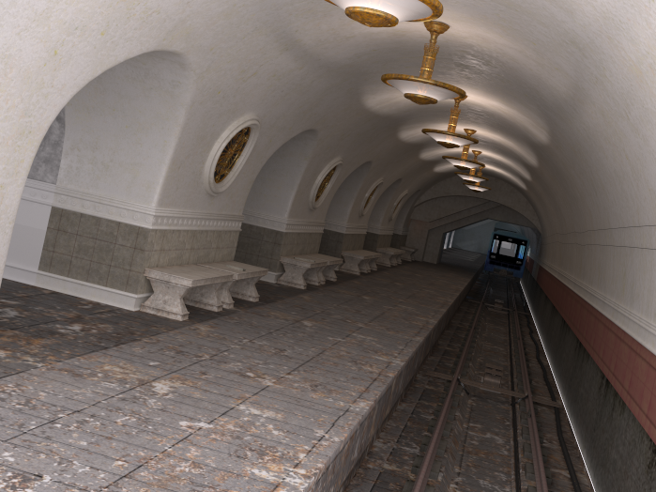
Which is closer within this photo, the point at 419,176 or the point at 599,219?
the point at 599,219

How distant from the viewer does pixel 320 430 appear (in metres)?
6.48

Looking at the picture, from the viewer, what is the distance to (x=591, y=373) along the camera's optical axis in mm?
12655

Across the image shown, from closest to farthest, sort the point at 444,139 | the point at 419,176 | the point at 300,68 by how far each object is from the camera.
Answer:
1. the point at 300,68
2. the point at 444,139
3. the point at 419,176

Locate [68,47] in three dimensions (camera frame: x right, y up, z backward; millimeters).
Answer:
(-2082, 1590, -6655)

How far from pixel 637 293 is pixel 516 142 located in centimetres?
893

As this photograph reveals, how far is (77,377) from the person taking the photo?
6519 mm

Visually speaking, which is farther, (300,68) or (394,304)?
(394,304)

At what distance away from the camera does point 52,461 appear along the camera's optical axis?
475cm

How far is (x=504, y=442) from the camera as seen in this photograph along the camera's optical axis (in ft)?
39.7

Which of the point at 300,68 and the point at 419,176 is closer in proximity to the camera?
the point at 300,68

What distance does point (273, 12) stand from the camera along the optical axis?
28.0 ft

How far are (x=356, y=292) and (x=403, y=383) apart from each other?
6.59 m

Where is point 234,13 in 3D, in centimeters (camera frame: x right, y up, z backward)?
(-92, 228, -811)

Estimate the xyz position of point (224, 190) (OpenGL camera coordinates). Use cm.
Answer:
(-143, 77, -1153)

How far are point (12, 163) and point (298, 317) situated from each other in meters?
5.87

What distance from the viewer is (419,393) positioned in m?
13.6

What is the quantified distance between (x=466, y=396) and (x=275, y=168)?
17.7 feet

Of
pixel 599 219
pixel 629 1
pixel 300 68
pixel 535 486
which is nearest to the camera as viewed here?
pixel 629 1

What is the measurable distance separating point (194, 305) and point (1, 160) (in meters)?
4.71

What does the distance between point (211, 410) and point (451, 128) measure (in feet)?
29.7

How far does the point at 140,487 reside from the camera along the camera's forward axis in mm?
4634

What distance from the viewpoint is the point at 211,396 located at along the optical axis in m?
6.80
